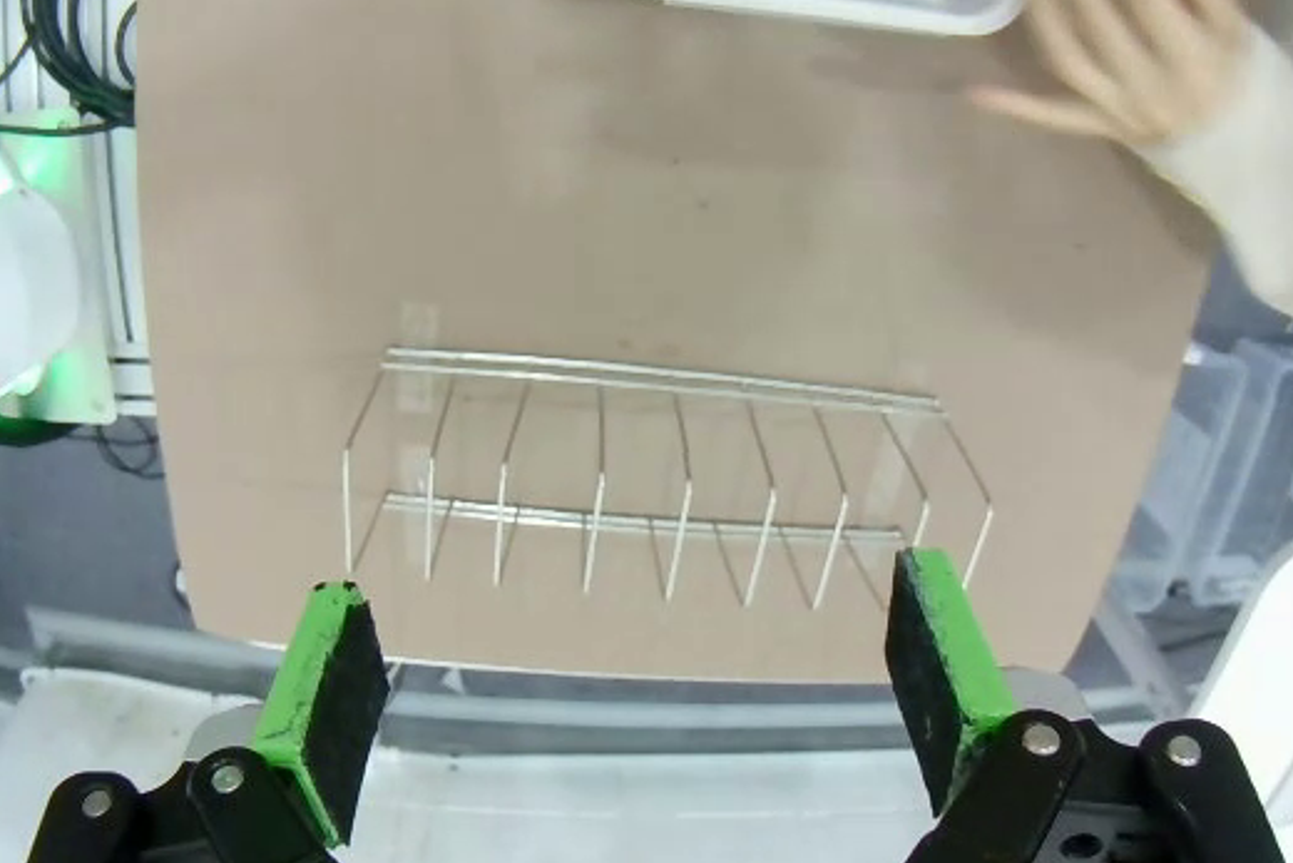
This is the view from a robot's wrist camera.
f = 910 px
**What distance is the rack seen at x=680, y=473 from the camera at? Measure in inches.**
Around 19.6 in.

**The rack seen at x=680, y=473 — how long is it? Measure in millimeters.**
Best guess, 382 mm.

